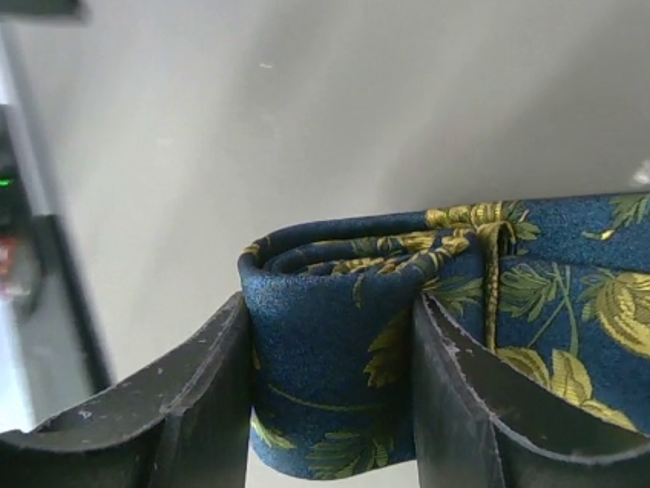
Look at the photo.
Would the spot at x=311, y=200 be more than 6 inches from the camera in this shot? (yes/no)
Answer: Yes
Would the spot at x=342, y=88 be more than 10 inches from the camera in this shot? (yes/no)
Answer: No
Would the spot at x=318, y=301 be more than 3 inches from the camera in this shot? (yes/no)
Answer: Yes
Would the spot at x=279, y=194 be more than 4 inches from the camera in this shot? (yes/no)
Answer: Yes
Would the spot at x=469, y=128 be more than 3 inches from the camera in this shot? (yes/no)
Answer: Yes
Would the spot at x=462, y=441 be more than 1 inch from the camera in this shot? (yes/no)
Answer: Yes
